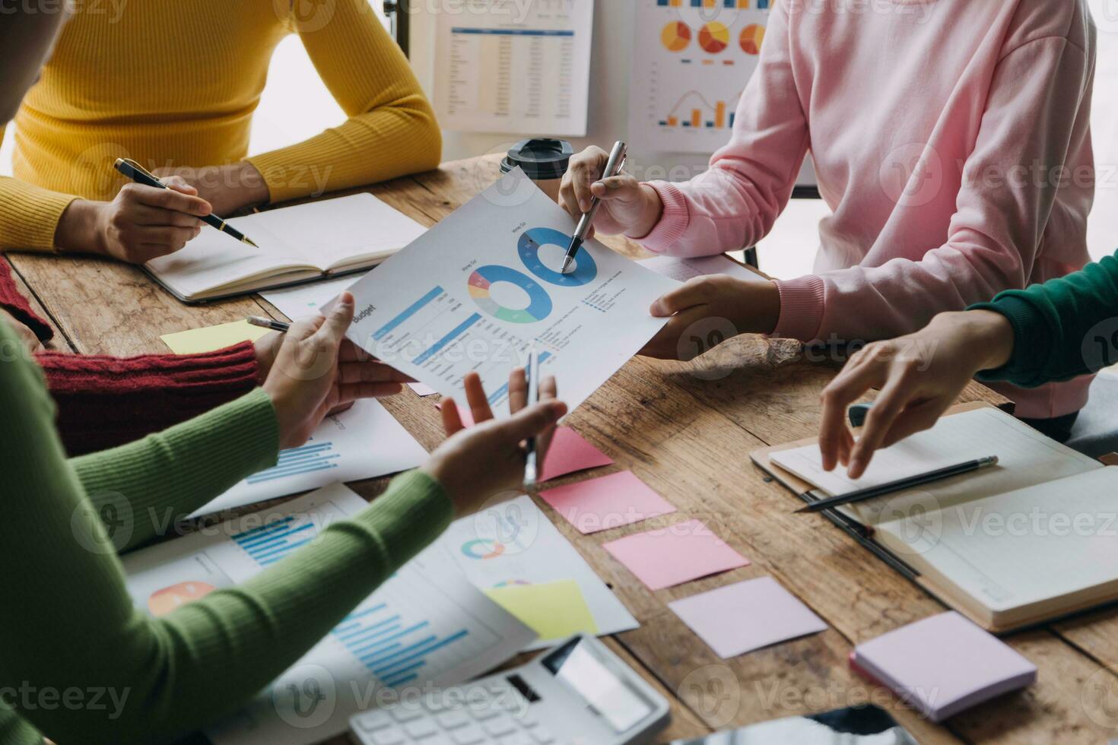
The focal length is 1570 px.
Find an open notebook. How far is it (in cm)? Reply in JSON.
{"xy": [287, 249], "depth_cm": 151.3}
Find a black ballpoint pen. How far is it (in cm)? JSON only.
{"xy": [899, 485], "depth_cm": 111.5}
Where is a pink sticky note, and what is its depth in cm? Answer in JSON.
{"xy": [942, 664], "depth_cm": 97.3}
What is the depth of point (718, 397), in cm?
127.8
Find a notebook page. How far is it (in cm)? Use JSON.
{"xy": [944, 452], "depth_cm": 116.1}
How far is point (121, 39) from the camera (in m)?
1.72
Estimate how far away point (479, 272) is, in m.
1.28
